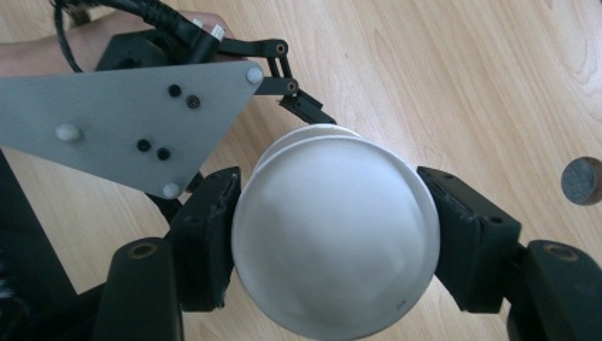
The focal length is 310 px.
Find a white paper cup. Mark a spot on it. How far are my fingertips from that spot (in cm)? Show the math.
Where the fingertips would meet: at (324, 188), depth ≈ 11.2 cm
White paper cup: at (335, 232), depth ≈ 8.0 cm
Ahead = object depth - fingertip depth = 8.0 - 11.2 = -3.2 cm
Right of the fingertips ≈ 0.0 cm
Down from the fingertips ≈ 1.0 cm
Distance = √(ahead² + right² + down²) = √((-3.2)² + 0.0² + 1.0²) = 3.4 cm
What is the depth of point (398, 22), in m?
0.30
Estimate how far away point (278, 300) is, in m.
0.08
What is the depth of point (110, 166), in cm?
10.1
